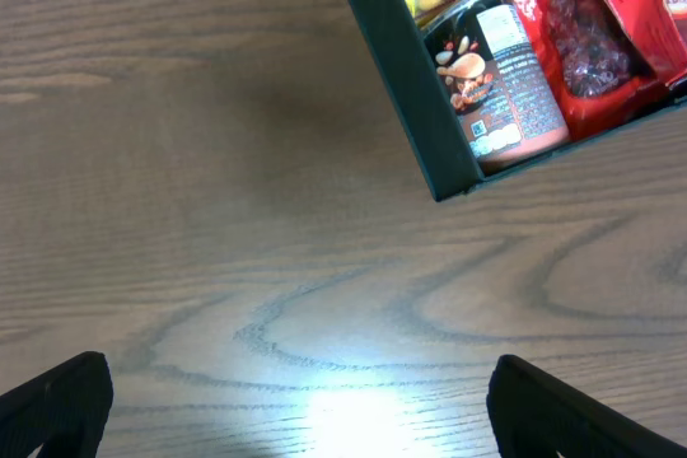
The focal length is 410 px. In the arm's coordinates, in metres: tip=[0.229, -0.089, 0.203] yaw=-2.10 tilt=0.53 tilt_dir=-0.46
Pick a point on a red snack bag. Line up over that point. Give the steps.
Red snack bag: at (604, 84)
Where the gripper would land: (304, 294)
Offset right in the picture ≈ 0.184 m
Offset up in the picture ≈ 0.137 m
Picture right, in the arm's axes = (cos(yaw), sin(yaw)) = (cos(-2.10), sin(-2.10)) = (-0.505, -0.863)
Picture up, in the arm's axes = (-sin(yaw), cos(yaw)) = (0.863, -0.505)
Move = offset right × picture right + offset up × picture up = 0.184 × (-0.505, -0.863) + 0.137 × (0.863, -0.505) = (0.025, -0.228) m
Goal = tip + move = (0.229, -0.089) + (0.025, -0.228) = (0.254, -0.317) m
Length of the move = √(0.025² + (-0.228)²) = 0.229 m
Lined up to begin with (within 0.02 m)? 0.229 ≥ 0.02, so no
